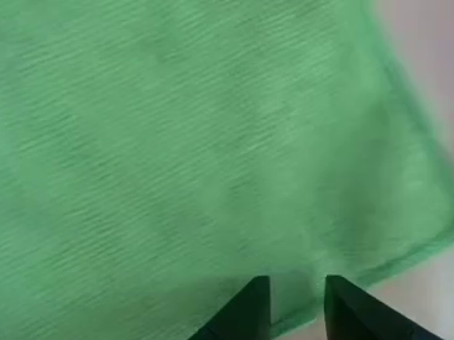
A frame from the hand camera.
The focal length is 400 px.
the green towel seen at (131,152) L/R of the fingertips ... Left.
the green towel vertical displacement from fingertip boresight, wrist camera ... Up by 1.4 in.
